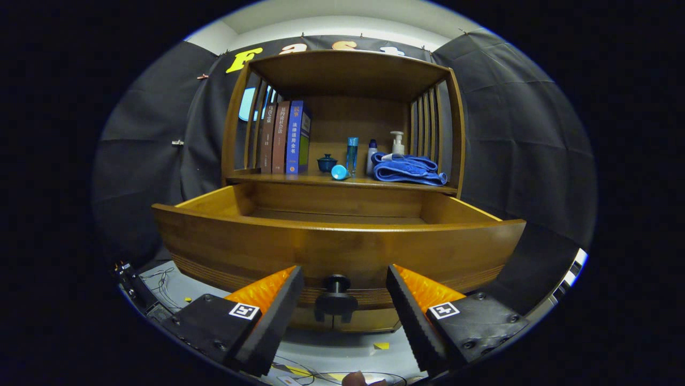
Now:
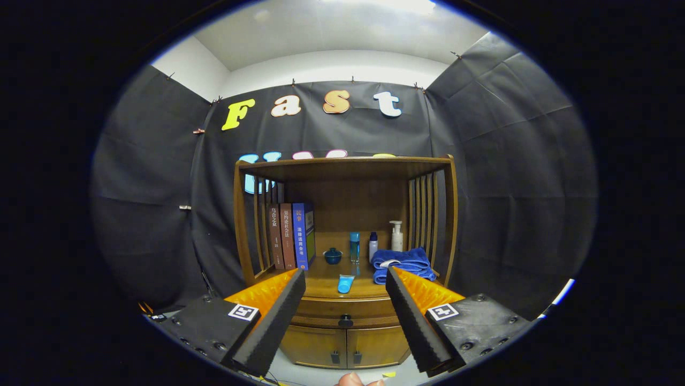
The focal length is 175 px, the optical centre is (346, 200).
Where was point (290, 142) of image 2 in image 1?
hidden
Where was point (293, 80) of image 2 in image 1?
[302, 33]
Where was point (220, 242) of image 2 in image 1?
[209, 178]
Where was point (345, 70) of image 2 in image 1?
[355, 30]
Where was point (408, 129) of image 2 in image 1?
hidden
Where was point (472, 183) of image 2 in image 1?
[473, 127]
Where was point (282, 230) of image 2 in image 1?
[276, 126]
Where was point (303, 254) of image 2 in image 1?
[294, 153]
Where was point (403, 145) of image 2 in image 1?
hidden
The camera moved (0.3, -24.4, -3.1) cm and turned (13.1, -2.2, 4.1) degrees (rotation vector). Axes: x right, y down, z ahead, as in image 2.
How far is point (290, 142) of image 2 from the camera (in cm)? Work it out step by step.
Same point in image 1: hidden, so can't triangulate
Depth by eye: about 108.0 cm
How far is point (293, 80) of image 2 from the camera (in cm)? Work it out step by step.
Same point in image 1: (302, 33)
Lens distortion: too large to triangulate
Depth by eye: about 115.1 cm
